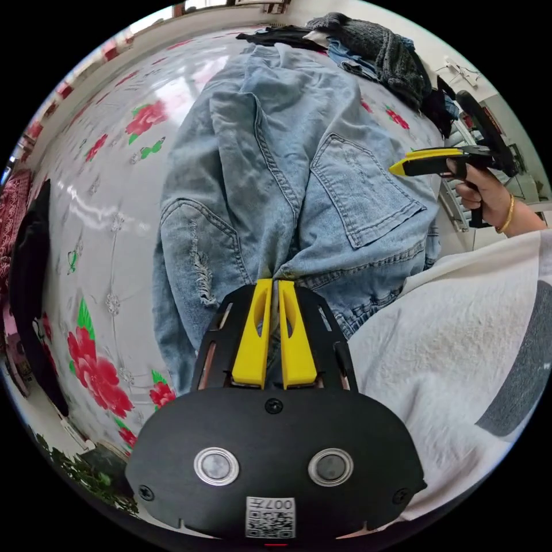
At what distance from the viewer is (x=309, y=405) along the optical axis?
46 mm

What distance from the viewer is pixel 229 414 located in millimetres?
42

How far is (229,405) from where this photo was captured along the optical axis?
4.5 cm
